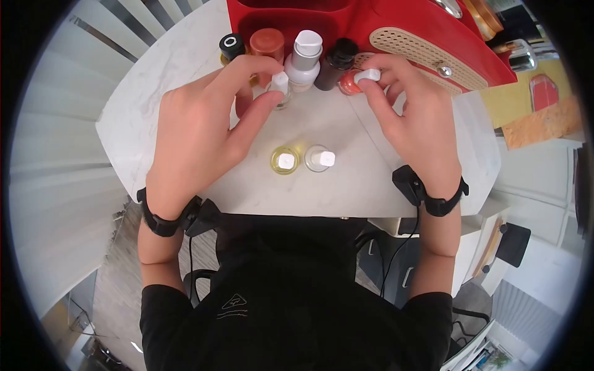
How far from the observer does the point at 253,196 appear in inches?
9.72

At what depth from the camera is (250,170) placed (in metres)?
0.239

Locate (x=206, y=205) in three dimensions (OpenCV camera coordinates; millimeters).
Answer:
(-113, 16, 207)

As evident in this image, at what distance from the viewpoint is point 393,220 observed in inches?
18.86

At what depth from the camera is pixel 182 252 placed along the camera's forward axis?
1.041 m

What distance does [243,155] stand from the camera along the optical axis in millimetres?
150

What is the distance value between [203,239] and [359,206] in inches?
40.87

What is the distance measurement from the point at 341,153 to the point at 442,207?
0.152 m

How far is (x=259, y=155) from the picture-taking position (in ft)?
0.777

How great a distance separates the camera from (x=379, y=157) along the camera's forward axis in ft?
0.848

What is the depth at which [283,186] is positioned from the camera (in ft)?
0.812

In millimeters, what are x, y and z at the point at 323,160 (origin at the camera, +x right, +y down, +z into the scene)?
(21, -28, 170)

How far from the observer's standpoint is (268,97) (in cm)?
14.8

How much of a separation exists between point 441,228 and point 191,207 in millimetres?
354

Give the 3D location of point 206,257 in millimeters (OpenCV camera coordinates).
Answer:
(-575, 404, 1002)
